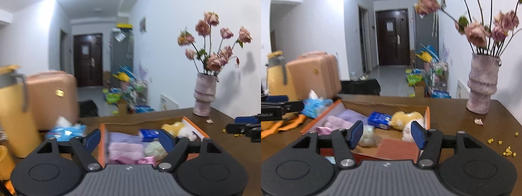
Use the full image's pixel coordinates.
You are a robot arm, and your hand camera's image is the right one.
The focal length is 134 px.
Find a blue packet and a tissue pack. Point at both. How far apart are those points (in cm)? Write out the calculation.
Blue packet: at (379, 120), depth ≈ 42.6 cm
Tissue pack: at (315, 106), depth ≈ 48.8 cm
Gap across the image ≈ 27.0 cm
Depth gap = 48.8 - 42.6 = 6.2 cm
Distance = √(gap across the image² + depth gap²) = √(27.0² + 6.2²) = 27.7 cm
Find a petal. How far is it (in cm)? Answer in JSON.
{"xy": [478, 121], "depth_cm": 39.7}
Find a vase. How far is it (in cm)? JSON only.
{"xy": [482, 84], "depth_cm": 40.4}
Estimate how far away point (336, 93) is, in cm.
66.8
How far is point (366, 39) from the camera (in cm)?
384.1
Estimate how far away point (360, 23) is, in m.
3.344
